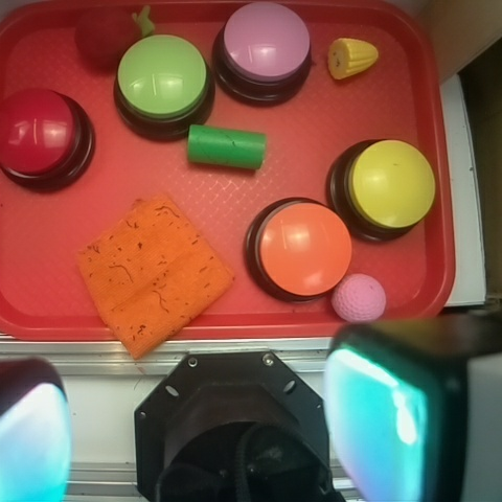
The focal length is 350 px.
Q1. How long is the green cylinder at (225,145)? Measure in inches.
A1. Roughly 2.5 in.

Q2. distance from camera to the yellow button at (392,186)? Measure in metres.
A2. Roughly 0.266 m.

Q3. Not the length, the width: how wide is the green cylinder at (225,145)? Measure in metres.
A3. Roughly 0.030 m.

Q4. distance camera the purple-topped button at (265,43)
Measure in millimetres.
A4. Roughly 276 mm.

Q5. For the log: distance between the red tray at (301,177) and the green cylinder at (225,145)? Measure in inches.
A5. Roughly 3.0 in.

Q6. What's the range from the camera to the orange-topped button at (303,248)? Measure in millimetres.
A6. Roughly 270 mm.

